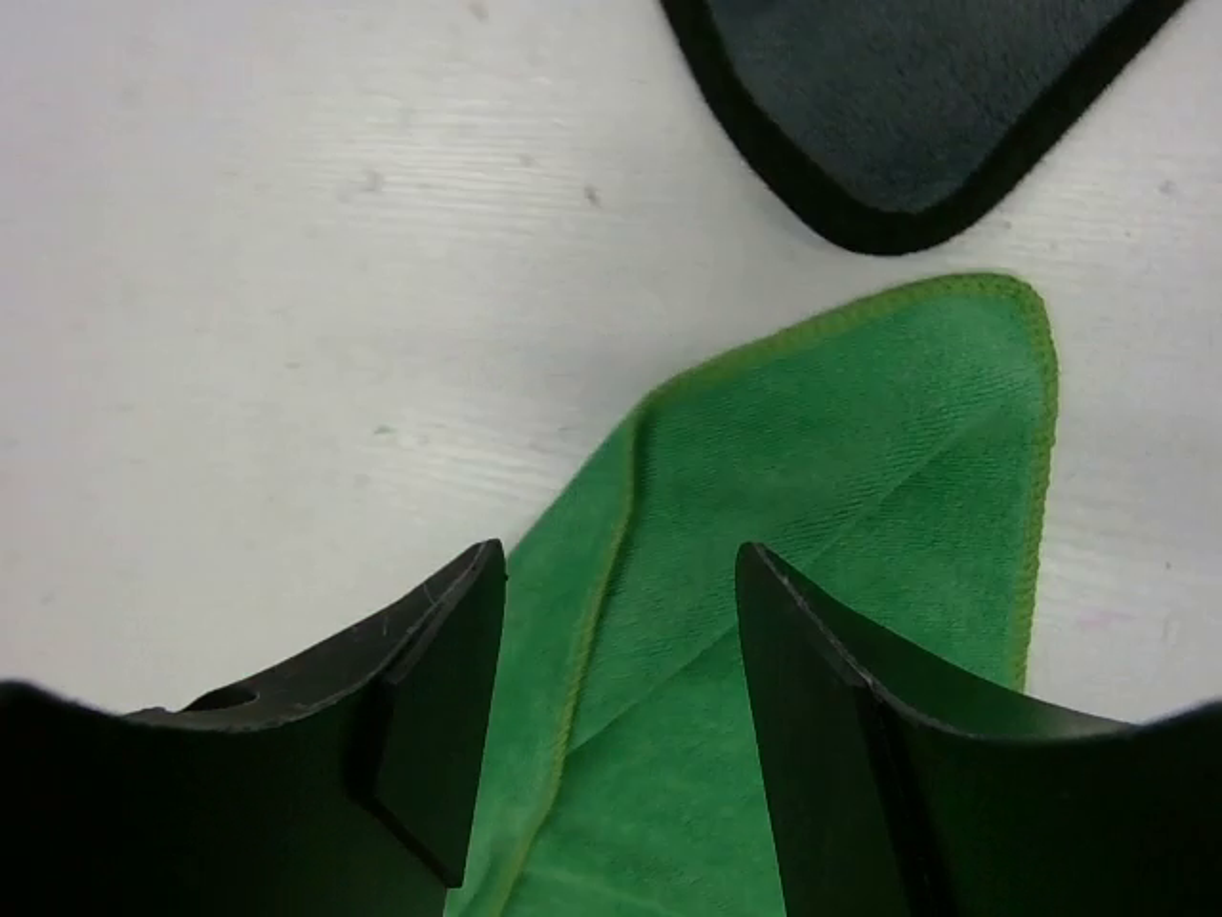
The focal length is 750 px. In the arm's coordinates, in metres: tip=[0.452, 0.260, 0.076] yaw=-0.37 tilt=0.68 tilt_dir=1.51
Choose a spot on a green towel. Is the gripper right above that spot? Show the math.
Green towel: pixel (871, 440)
Spot straight below the gripper: (668, 496)
Error right in the picture ~ 0.049 m
Error up in the picture ~ 0.017 m
Picture right, in the arm's axes = (cos(yaw), sin(yaw)) = (cos(-0.37), sin(-0.37)) = (0.932, -0.362)
Picture up, in the arm's axes = (-sin(yaw), cos(yaw)) = (0.362, 0.932)
Move = error right * picture right + error up * picture up = 0.049 * (0.932, -0.362) + 0.017 * (0.362, 0.932) = (0.052, -0.002) m
Goal = tip + move = (0.452, 0.260) + (0.052, -0.002) = (0.504, 0.258) m
Distance to move = sqrt(0.052**2 + (-0.002)**2) = 0.052 m
Lined up (within 0.02 m)? 0.052 >= 0.02, so no
